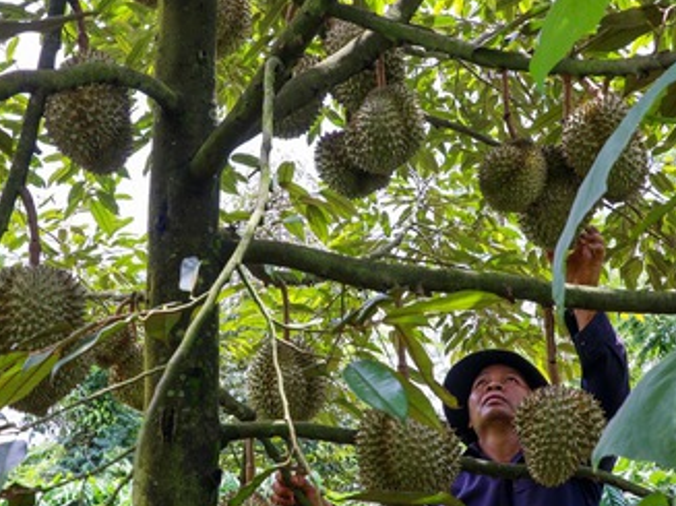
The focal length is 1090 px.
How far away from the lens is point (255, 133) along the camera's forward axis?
163cm

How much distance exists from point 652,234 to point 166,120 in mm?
1170

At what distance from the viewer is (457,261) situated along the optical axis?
232 cm

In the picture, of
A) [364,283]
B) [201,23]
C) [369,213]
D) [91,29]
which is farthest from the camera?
[369,213]

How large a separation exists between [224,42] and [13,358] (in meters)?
1.20

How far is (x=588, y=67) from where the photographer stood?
1219mm

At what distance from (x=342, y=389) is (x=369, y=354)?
0.24 metres

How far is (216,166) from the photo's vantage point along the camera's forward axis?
61.0 inches

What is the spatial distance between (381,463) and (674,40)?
99 cm

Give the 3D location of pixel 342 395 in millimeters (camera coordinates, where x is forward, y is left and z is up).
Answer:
(2159, -7, -281)

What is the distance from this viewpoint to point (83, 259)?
274 cm

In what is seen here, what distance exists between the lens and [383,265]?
1.40 metres

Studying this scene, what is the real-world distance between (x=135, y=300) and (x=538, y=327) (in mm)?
1550

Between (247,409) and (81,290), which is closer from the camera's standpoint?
(81,290)

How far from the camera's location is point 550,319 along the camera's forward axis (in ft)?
5.68

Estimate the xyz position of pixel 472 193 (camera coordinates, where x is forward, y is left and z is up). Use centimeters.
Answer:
(301, -37, 16)

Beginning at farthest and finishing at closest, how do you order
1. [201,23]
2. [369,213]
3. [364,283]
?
[369,213], [201,23], [364,283]

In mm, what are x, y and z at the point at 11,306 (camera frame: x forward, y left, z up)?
(1436, 437, -72)

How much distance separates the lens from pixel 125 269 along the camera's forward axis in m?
2.89

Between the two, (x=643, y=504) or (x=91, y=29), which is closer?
(x=643, y=504)

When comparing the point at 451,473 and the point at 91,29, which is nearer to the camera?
the point at 451,473

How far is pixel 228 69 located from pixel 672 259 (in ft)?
3.57

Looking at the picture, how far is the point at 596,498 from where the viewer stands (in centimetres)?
264
